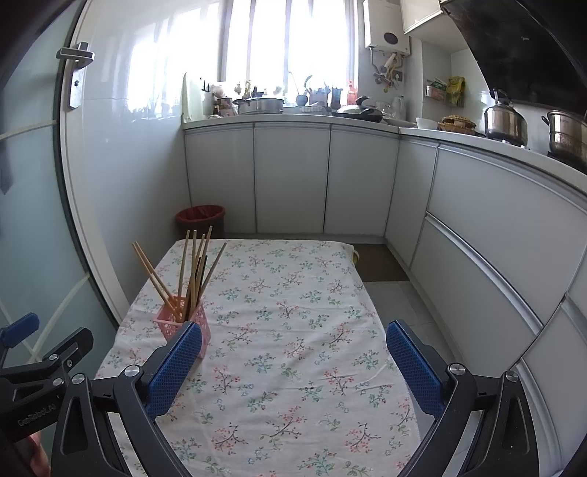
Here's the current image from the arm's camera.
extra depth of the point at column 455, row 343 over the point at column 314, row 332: 0.193 m
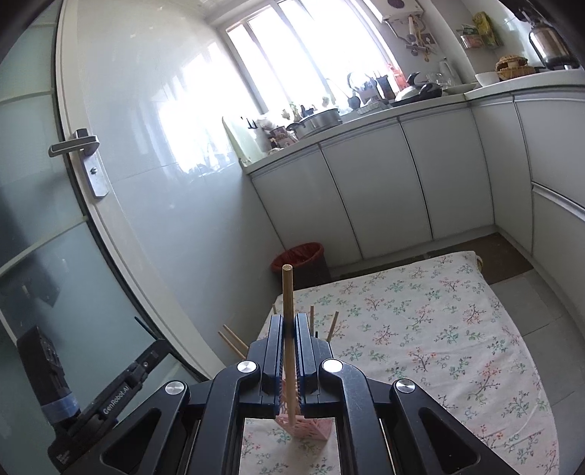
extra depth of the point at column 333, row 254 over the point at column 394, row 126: 0.339 m
